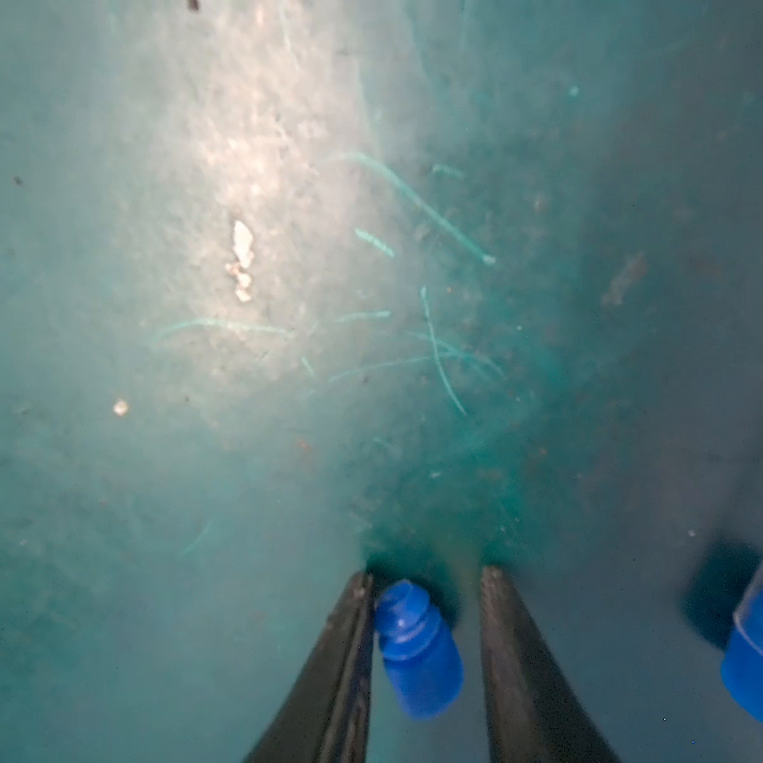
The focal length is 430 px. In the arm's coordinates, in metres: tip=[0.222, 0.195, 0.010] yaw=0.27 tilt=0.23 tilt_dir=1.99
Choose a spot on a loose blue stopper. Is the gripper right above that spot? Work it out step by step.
Loose blue stopper: pixel (418, 653)
Where the gripper would land: (419, 601)
Offset right in the image ≈ 0.001 m
Offset up in the image ≈ -0.005 m
Image right, in the arm's axes = (cos(yaw), sin(yaw)) = (cos(0.27), sin(0.27)) = (0.964, 0.267)
Image up, in the arm's axes = (-sin(yaw), cos(yaw)) = (-0.267, 0.964)
Move = offset right * image right + offset up * image up = 0.001 * (0.964, 0.267) + (-0.005) * (-0.267, 0.964) = (0.002, -0.005) m
Goal = tip + move = (0.222, 0.195) + (0.002, -0.005) = (0.224, 0.190) m
Distance to move = sqrt(0.002^2 + (-0.005)^2) = 0.005 m
Lined up (within 0.02 m)? 0.005 < 0.02, so yes
